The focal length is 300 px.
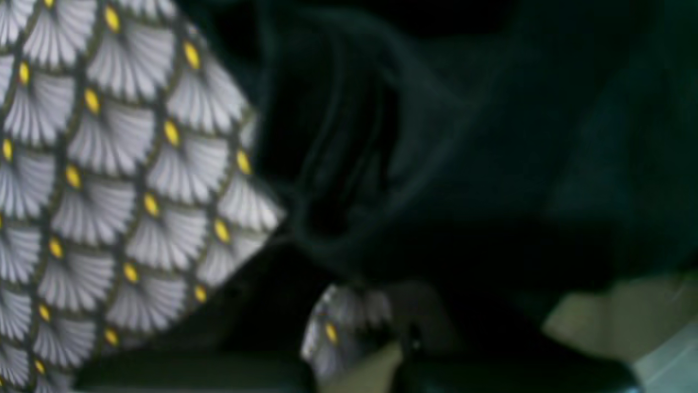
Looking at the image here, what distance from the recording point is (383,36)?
0.325 feet

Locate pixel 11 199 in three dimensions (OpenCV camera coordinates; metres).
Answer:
(-0.118, 0.001, 0.104)

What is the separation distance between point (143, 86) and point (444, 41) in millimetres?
102

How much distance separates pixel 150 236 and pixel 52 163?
4.0 cm

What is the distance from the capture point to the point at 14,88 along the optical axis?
0.319 ft

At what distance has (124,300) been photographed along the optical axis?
0.113 m

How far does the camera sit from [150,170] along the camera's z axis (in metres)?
0.105

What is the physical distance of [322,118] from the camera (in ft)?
0.335

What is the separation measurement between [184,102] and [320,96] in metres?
0.046

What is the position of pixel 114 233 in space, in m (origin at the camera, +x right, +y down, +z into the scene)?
(-0.085, 0.013, 0.108)

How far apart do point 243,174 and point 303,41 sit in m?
0.050

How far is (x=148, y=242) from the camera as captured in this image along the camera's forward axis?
11.0cm

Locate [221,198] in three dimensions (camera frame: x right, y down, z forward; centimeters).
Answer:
(-4.6, 0.1, 10.9)

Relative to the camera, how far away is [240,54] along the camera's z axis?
0.329ft

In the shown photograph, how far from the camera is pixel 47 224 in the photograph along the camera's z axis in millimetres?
106

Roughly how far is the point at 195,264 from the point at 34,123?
70 millimetres

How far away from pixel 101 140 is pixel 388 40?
0.336 ft

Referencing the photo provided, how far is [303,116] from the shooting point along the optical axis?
103mm
